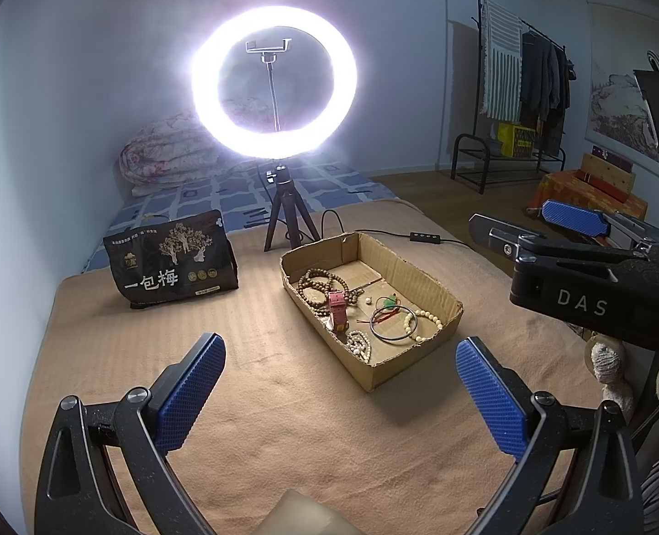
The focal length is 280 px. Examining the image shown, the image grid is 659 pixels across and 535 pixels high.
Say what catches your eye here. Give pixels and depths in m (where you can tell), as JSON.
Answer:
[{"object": "dark bangle", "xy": [390, 325]}, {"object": "shallow cardboard tray", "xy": [429, 284], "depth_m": 0.410}, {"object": "small tripod", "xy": [282, 190], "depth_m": 0.483}, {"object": "red-strapped watch", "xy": [338, 310], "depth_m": 0.374}, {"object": "black snack bag", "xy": [173, 261], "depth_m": 0.441}]

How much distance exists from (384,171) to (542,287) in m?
2.11

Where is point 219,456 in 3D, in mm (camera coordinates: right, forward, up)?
(-127, 253, -218)

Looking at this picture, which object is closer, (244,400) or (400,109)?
(244,400)

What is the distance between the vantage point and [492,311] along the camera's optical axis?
0.42 m

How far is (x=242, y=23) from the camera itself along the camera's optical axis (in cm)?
28.8

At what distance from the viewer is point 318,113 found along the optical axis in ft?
1.35

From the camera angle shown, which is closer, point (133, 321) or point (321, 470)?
point (321, 470)

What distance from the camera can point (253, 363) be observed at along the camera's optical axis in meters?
0.37

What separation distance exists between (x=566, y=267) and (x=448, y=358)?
1.046 feet

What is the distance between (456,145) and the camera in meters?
1.82

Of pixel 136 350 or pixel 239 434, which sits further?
pixel 136 350

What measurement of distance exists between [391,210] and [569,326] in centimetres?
54.0

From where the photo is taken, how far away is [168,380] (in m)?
0.08

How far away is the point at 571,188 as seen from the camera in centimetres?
113.0

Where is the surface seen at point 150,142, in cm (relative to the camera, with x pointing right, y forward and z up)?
(-74.3, 90.1, 50.2)

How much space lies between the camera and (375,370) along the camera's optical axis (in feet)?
0.94

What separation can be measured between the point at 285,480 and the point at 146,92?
5.515 ft
